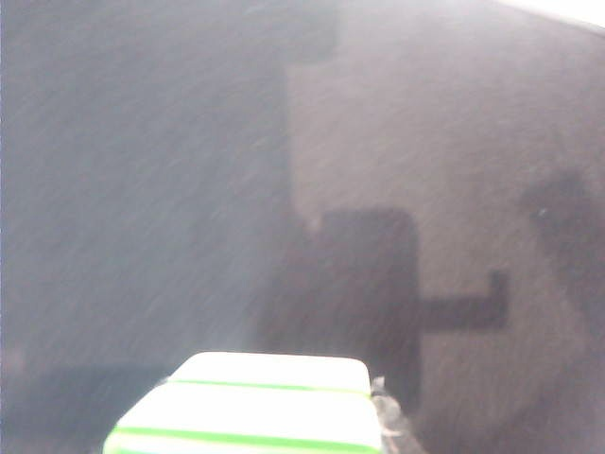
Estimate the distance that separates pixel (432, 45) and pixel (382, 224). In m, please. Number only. 0.058
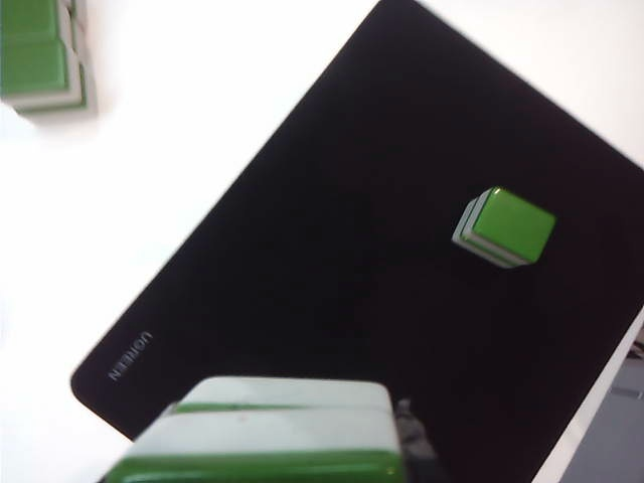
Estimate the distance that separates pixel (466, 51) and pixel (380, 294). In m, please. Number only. 0.193
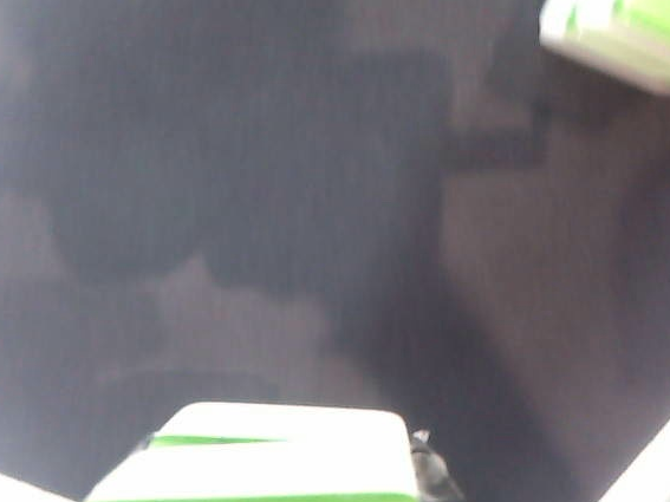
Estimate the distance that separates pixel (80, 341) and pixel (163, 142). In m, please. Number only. 0.075
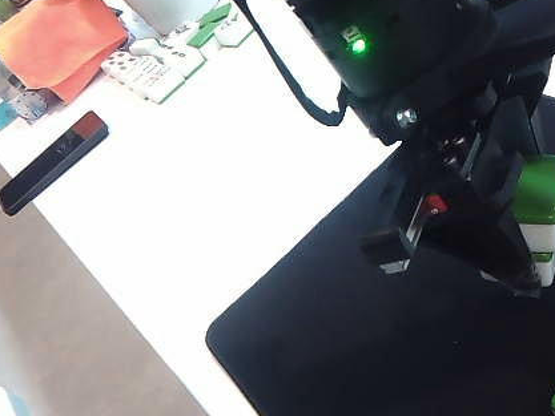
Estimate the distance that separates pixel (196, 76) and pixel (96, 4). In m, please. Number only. 0.237
